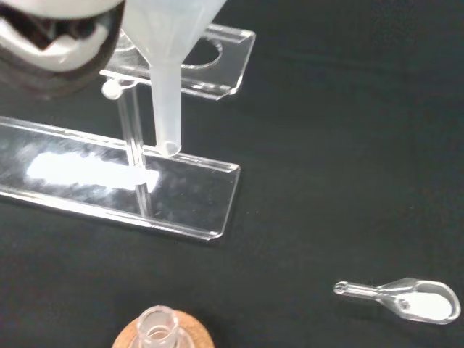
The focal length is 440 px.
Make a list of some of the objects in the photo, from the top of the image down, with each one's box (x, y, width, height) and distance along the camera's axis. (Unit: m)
1. clear acrylic stand: [0, 61, 240, 180]; 0.479 m
2. clear glass flask: [131, 306, 64, 42]; 0.300 m

